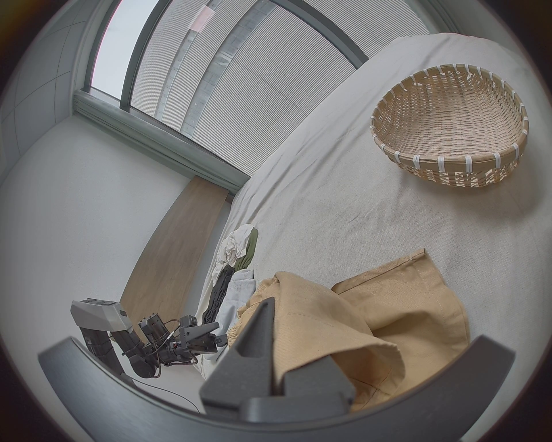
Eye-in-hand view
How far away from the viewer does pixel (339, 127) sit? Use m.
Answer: That's 0.459 meters.
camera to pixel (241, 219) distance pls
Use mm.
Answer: Roughly 893 millimeters.
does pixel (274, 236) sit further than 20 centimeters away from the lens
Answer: Yes
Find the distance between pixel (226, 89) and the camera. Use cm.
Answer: Maybe 89.5 centimeters.
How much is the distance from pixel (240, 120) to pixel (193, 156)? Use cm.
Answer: Looks like 52.4 centimeters.
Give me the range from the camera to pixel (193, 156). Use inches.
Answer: Pixel (193, 156) sits about 46.0 inches away.
